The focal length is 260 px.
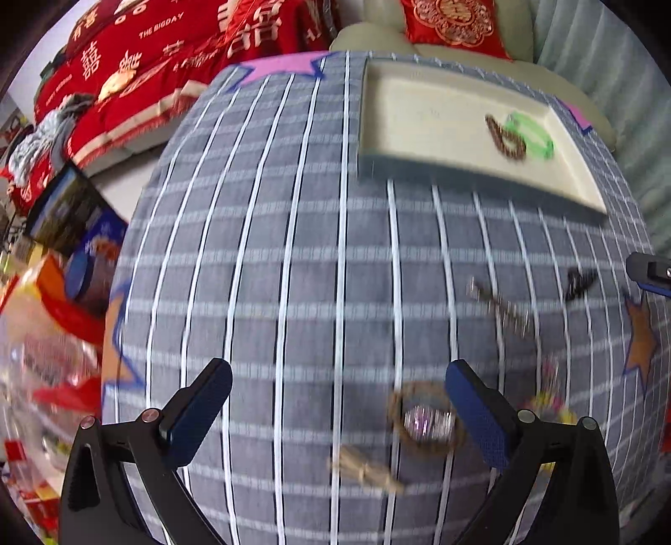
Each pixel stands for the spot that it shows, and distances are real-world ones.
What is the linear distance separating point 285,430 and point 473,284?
0.561ft

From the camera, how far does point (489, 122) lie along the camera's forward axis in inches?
8.38

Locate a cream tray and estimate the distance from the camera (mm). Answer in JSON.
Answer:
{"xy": [420, 84], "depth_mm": 260}

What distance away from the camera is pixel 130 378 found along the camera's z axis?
16.3 centimetres

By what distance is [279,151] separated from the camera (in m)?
0.23

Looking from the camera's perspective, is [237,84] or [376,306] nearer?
[376,306]

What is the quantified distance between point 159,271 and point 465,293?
0.841 ft

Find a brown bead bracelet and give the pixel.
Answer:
(503, 136)

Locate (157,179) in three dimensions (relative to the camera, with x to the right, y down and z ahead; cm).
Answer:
(-21.1, -12.6, 22.8)

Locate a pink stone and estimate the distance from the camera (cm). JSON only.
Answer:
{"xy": [426, 417], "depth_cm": 15.1}

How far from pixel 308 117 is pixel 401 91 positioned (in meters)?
0.13

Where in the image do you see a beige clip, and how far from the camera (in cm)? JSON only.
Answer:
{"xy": [367, 468], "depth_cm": 14.3}

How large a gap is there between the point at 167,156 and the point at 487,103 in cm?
43.0

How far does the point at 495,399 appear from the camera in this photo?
71 millimetres

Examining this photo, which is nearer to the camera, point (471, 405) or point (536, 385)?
point (471, 405)

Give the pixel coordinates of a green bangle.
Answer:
(531, 134)

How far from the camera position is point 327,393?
0.16 meters

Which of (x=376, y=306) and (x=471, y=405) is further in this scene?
(x=376, y=306)

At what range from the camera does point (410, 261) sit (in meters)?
0.18

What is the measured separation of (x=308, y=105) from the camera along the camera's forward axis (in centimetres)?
25.2

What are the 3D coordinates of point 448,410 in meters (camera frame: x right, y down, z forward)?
(0.075, 0.084, 0.151)

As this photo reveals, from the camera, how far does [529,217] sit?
193 millimetres

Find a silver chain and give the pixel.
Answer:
[501,308]
